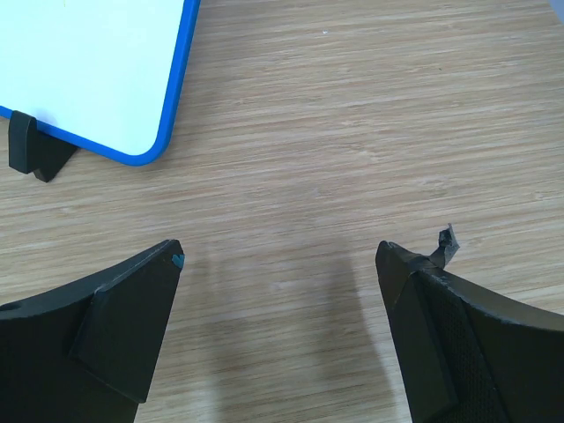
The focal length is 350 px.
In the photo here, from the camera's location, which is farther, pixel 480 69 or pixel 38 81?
pixel 480 69

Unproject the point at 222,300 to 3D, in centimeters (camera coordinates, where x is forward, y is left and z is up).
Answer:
(18.0, 3.2, -4.6)

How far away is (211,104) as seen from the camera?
229mm

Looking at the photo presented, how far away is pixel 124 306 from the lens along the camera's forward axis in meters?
0.101

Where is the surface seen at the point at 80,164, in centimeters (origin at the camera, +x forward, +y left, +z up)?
(21.2, 12.5, 2.9)

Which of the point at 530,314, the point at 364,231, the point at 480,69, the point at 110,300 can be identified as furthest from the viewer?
the point at 480,69

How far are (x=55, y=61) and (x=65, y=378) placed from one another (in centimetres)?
16.9

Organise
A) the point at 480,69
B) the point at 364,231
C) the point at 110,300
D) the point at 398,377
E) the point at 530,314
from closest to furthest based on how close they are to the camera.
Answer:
the point at 530,314 → the point at 110,300 → the point at 398,377 → the point at 364,231 → the point at 480,69

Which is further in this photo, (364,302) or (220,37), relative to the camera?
(220,37)

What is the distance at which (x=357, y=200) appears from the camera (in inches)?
8.05

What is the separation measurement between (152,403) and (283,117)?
0.176 meters

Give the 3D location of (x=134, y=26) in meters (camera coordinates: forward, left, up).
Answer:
(0.165, 0.072, 0.089)

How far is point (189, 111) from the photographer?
22.7 cm

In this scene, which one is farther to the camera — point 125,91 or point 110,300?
point 125,91

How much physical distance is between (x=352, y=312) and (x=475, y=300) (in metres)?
0.103

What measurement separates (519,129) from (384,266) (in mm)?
162

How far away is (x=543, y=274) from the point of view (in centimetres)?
18.9

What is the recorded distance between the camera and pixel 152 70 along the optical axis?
0.168 meters

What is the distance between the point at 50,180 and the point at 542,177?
300 mm

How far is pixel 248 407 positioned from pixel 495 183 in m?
0.190

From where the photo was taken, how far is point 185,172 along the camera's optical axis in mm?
209

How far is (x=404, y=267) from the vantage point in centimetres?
11.9

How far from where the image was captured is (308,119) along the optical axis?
22.6cm
